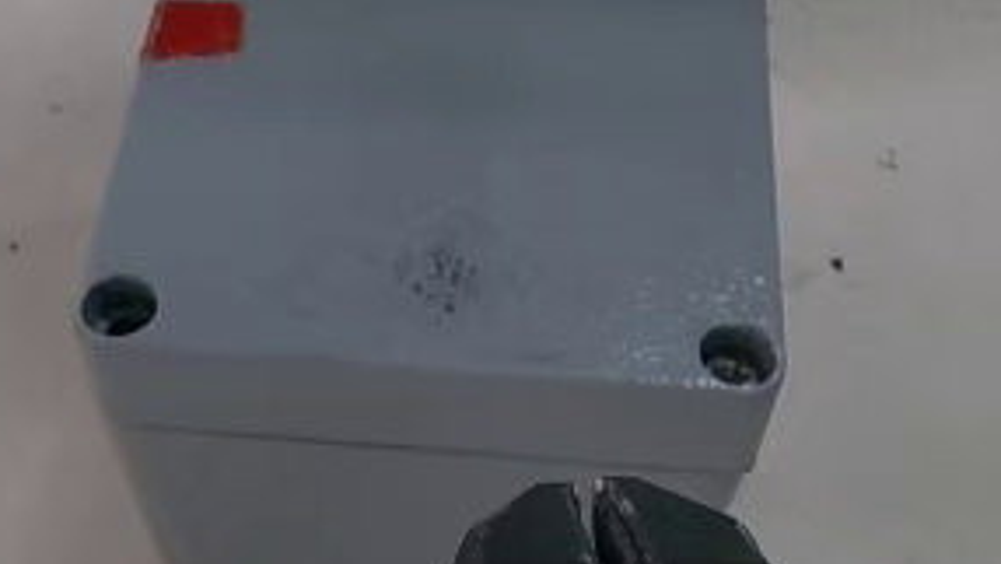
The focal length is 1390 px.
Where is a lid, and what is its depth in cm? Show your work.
Position in the image: (456, 173)
Opposite edges: (123, 135), (772, 185)
Apparent size = sqrt((772 - 123)^2 + (185 - 135)^2) = 651 px
True size: about 7.0 cm
Depth = focal length * true size / apparent size = 1390 * 7.0 / 651 = 14.9 cm
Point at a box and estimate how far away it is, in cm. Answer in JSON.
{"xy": [383, 502], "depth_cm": 15.6}
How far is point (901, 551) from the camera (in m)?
0.186
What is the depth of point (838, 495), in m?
0.190
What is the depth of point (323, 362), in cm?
13.5
